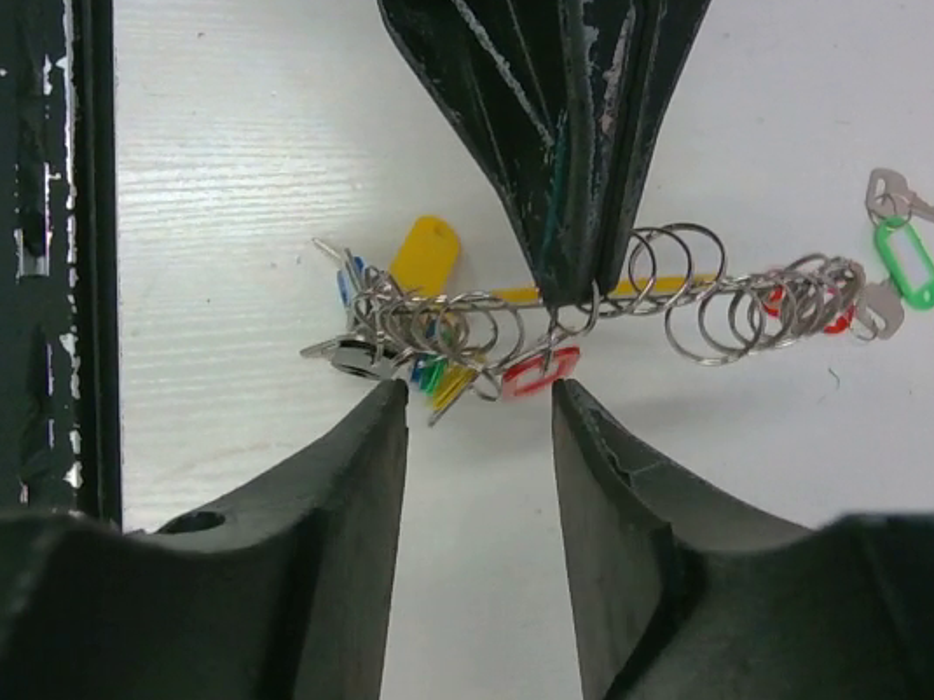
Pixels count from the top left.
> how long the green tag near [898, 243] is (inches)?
About 2 in
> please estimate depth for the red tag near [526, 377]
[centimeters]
About 28 cm
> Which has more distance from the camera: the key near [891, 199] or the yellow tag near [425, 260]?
The key
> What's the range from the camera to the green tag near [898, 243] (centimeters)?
About 32 cm
